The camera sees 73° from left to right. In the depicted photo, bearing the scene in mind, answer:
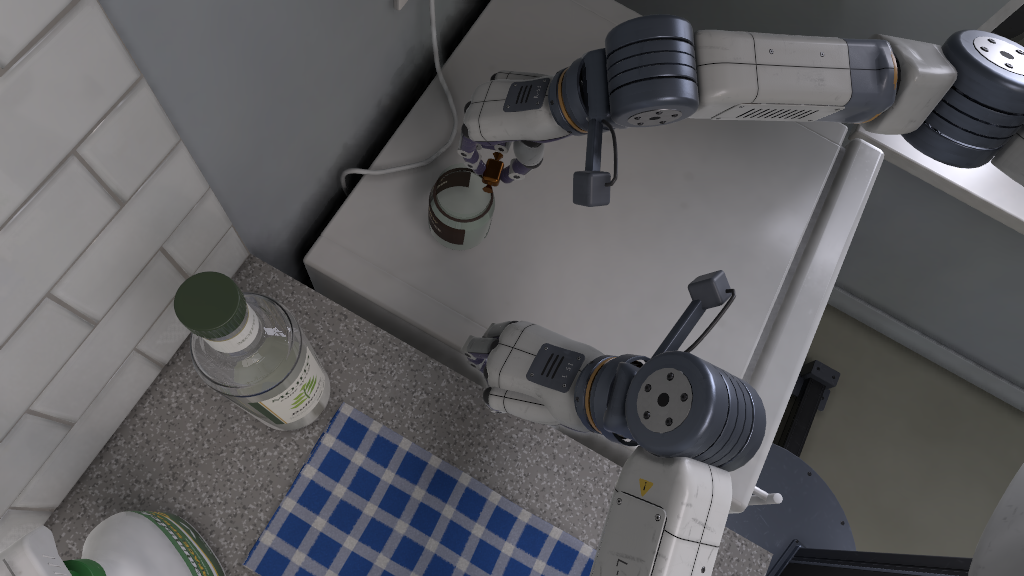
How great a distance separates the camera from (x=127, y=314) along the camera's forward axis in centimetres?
56.7

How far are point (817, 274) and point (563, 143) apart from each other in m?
0.363

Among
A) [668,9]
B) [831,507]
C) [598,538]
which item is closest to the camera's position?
[598,538]

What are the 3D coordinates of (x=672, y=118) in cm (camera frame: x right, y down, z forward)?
(12.8, -13.5, 55.5)

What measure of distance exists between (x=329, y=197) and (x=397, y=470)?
0.366 meters

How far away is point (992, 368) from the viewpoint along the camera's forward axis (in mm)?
1728

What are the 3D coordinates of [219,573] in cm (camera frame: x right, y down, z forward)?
(-25.5, 24.9, 60.7)

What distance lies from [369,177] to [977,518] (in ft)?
5.604

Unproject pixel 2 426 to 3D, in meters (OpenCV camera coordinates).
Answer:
(-0.359, 0.098, 0.491)

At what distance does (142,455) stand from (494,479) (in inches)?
13.10

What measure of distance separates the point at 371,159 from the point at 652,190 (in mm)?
375

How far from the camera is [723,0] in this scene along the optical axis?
3.986 ft

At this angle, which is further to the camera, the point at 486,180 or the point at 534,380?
the point at 486,180

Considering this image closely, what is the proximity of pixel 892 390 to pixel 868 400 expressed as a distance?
0.076m

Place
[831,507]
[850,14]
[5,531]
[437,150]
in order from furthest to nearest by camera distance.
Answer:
[831,507] > [850,14] > [437,150] > [5,531]

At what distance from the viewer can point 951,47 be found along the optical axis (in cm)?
60.4

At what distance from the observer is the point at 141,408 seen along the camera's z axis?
666 millimetres

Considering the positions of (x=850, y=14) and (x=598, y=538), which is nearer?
(x=598, y=538)

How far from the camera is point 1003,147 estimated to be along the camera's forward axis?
0.626 meters

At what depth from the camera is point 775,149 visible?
3.060 ft

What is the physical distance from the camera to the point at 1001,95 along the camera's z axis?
0.582m

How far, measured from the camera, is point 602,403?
0.485m

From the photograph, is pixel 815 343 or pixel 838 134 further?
pixel 815 343
